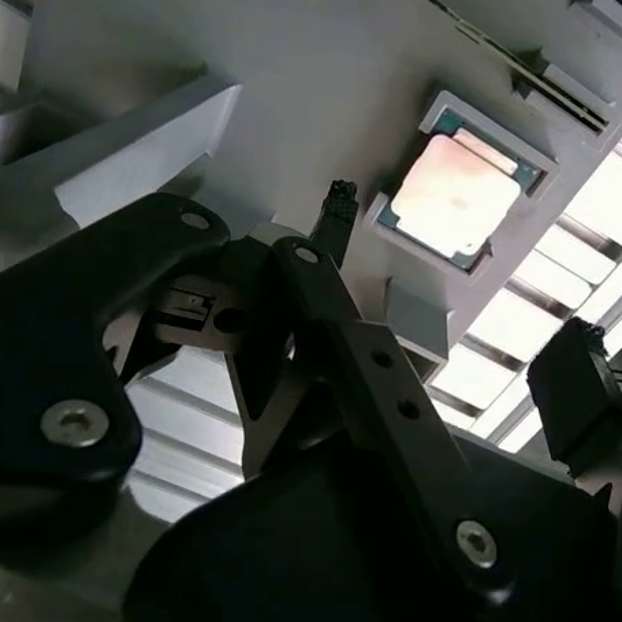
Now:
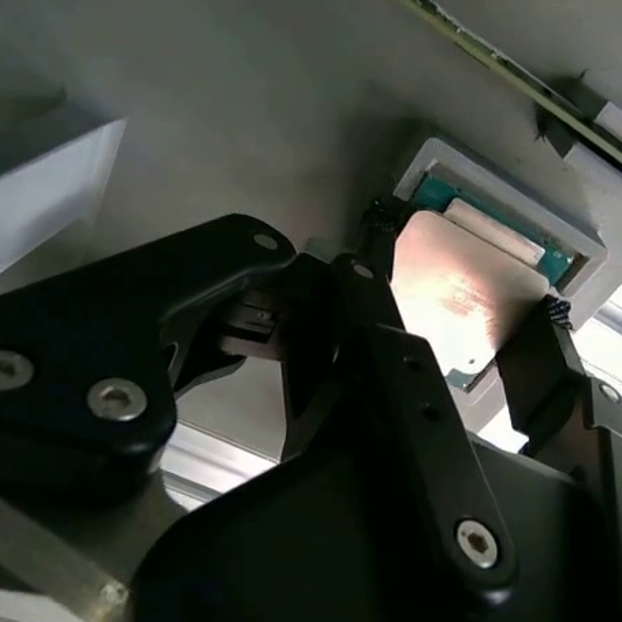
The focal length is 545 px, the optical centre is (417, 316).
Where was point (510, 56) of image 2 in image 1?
[492, 37]
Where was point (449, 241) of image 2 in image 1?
[455, 156]
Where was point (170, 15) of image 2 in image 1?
[281, 14]
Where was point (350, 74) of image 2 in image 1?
[392, 50]
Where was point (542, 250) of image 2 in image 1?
[515, 165]
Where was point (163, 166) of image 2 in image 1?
[267, 112]
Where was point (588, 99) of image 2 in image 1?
[541, 63]
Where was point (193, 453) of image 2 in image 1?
hidden
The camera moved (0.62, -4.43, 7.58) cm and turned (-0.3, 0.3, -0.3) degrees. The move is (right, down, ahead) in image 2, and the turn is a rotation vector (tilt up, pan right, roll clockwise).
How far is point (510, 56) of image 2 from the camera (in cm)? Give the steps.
In image 1: (492, 37)
Lens distortion: small
Without the rotation = (492, 37) rotated by (0.3, -0.3, 0.3) degrees = (491, 34)
Shift in y = 34 - 56 = -22 px
Pixels from centre = 34 - 316 = -282 px
Depth = (focal length * move down - pixels from centre * move ahead) / shift = (545 * (-4.43) - (-282) * 7.58) / (-22) = (-2414.35 - (-2137.56)) / (-22) = -276.79 / (-22) = 12.6 cm
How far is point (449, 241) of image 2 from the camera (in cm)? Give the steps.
In image 1: (455, 156)
Lens distortion: small
Without the rotation = (455, 156) rotated by (0.3, -0.3, 0.3) degrees = (453, 153)
Shift in y = 153 - 241 = -88 px
Pixels from centre = 153 - 316 = -163 px
Depth = (focal length * move down - pixels from centre * move ahead) / shift = (545 * (-4.43) - (-163) * 7.58) / (-88) = (-2414.35 - (-1235.54)) / (-88) = -1178.81 / (-88) = 13.4 cm
